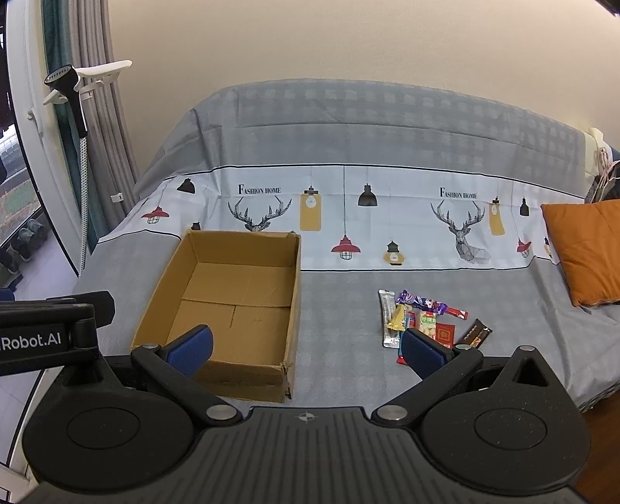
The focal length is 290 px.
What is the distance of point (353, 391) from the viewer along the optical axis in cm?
50.7

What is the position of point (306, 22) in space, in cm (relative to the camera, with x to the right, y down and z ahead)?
(-1.3, -76.4, 69.4)

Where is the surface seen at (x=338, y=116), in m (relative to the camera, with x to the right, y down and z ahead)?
(0.082, -0.422, 0.768)

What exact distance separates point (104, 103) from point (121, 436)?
1.213 meters

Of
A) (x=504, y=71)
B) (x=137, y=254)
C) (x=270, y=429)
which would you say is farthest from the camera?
(x=504, y=71)

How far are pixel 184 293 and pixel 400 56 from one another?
95.0 cm

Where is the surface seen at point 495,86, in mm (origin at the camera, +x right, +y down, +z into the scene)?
(651, -615, 722)

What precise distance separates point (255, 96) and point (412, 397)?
895 millimetres

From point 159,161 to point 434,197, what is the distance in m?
0.879

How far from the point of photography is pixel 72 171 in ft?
2.511

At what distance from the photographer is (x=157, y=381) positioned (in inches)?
2.64

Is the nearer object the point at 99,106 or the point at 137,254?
the point at 137,254

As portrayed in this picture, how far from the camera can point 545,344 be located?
527 millimetres

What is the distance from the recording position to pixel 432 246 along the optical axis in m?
0.789

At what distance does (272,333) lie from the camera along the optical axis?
1.892 feet

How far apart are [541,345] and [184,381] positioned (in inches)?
30.93

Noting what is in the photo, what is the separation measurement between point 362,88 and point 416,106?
17.1 cm

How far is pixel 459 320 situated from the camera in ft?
2.021

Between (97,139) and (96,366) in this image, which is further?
(97,139)

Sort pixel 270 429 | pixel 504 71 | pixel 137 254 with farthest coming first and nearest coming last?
pixel 504 71 > pixel 137 254 > pixel 270 429

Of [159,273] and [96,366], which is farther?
[159,273]

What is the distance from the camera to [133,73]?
0.798 metres

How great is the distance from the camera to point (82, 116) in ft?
1.969
